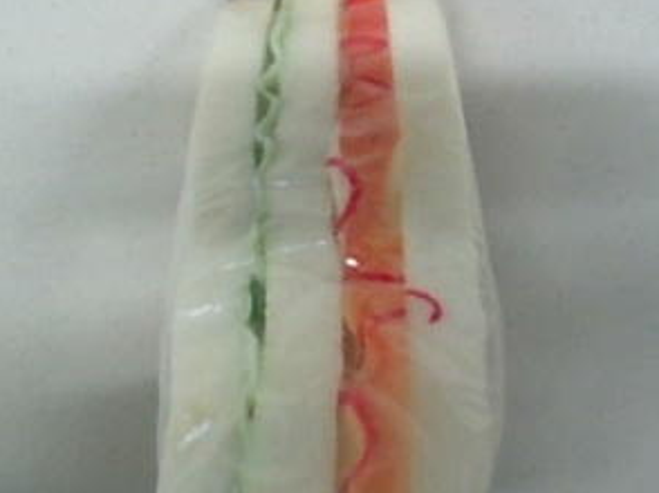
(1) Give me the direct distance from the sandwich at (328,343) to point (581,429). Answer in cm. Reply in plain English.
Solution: The 3D distance between the sandwich at (328,343) and point (581,429) comes to 14.1 centimetres.
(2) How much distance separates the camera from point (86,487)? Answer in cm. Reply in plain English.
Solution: Point (86,487) is at a depth of 23.2 centimetres.
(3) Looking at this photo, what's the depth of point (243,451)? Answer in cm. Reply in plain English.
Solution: Seen from the camera, point (243,451) lies at a depth of 11.6 centimetres.
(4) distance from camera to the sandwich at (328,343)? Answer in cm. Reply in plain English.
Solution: The distance between the camera and the sandwich at (328,343) comes out to 12.0 centimetres.
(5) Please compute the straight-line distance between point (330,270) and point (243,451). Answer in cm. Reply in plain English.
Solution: The Euclidean distance from point (330,270) to point (243,451) measures 2.8 centimetres.
